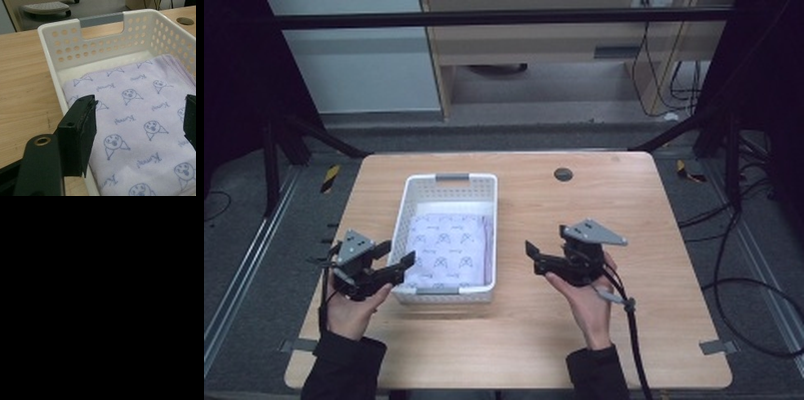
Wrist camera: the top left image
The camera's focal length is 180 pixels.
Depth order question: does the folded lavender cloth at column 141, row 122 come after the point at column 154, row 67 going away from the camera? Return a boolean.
false
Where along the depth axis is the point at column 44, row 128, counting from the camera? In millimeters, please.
253 mm
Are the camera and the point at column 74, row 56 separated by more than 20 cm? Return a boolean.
true
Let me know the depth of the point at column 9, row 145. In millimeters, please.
239 mm
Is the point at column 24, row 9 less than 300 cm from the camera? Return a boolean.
true
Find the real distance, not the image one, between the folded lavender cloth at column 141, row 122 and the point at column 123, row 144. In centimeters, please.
3.7 cm
